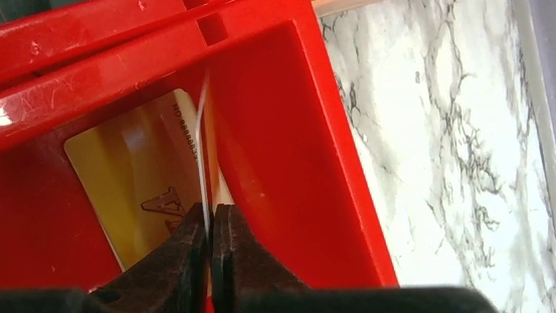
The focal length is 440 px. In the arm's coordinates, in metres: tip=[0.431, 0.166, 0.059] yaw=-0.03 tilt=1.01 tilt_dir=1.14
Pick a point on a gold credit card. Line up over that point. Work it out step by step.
Gold credit card: pixel (132, 156)
Spot straight below the gripper: (169, 202)
Offset right in the image ~ -0.017 m
Offset up in the image ~ 0.019 m
Image right, in the arm's axes = (cos(yaw), sin(yaw)) = (cos(-0.03), sin(-0.03)) = (1.000, -0.030)
Image up, in the arm's axes = (-sin(yaw), cos(yaw)) = (0.030, 1.000)
Move = offset right * image right + offset up * image up = -0.017 * (1.000, -0.030) + 0.019 * (0.030, 1.000) = (-0.016, 0.020) m
Goal = tip + move = (0.431, 0.166) + (-0.016, 0.020) = (0.415, 0.186) m
Distance to move = sqrt((-0.016)**2 + 0.020**2) = 0.026 m
Lined up to begin with (within 0.02 m)? 0.026 >= 0.02, so no
